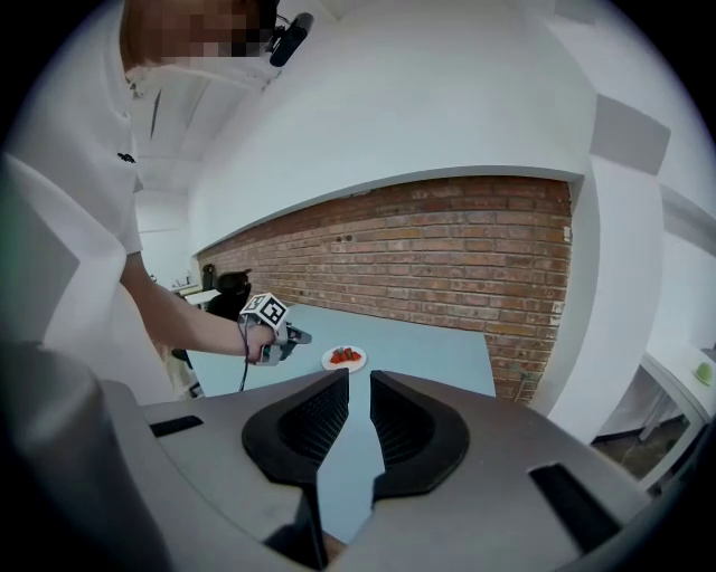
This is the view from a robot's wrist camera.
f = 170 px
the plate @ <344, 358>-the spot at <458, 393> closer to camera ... spot at <458, 393>
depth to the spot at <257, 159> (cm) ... 102.3
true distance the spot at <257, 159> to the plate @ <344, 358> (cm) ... 152.3
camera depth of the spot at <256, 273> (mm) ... 1527
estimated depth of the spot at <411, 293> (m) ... 0.798
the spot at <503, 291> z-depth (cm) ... 58.2
